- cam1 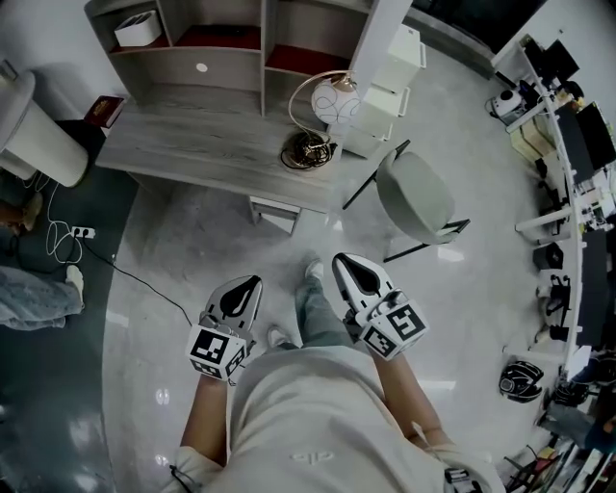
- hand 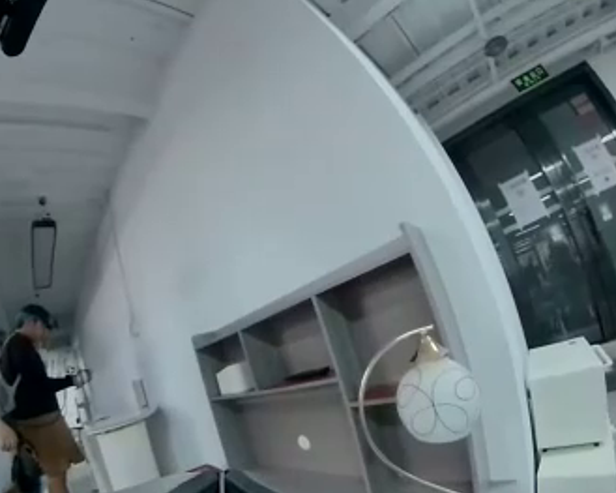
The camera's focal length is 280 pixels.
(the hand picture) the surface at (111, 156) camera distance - 201.3 cm
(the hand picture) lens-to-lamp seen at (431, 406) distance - 37.8 cm
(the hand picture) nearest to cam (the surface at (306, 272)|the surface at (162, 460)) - the surface at (306, 272)
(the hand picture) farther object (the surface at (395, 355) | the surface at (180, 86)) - the surface at (180, 86)
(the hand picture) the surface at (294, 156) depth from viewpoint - 96.3 cm
